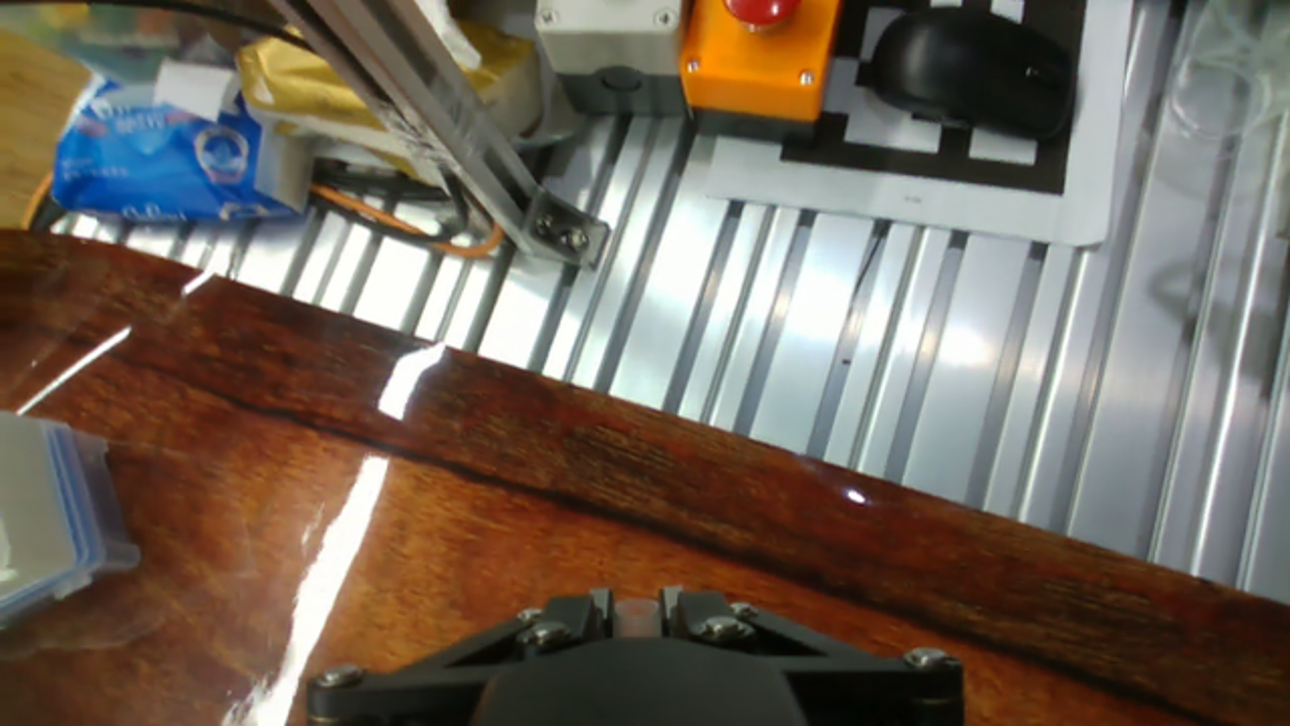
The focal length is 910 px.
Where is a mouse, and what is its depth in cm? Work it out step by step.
Pixel: (970, 69)
Opposite edges: (875, 52), (1076, 86)
Span in the image = sqrt((1076 - 875)**2 + (86 - 52)**2) = 204 px
Real span ~ 10.6 cm
Distance from the camera = focal length * real span / span in the image = 910 * 10.6 / 204 = 47.3 cm
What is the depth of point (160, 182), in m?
0.526
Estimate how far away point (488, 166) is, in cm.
43.4
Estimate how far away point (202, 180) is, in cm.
51.9
